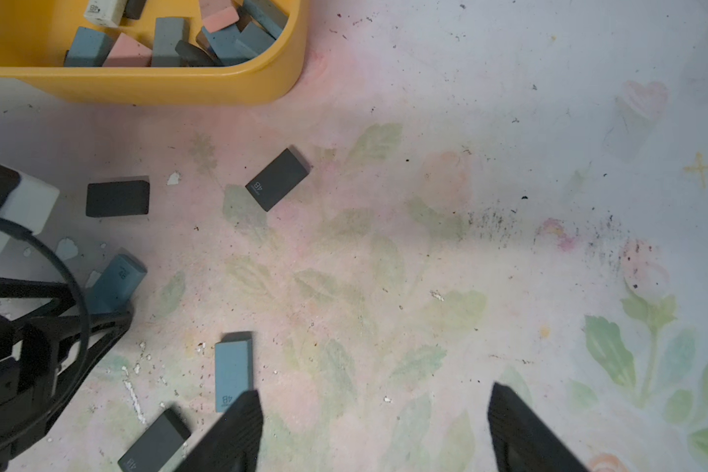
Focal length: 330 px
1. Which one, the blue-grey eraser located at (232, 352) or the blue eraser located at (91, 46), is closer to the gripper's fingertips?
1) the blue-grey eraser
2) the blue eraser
1
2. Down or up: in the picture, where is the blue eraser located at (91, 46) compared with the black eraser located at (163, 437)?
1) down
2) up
2
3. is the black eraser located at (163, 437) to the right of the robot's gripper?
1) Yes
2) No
2
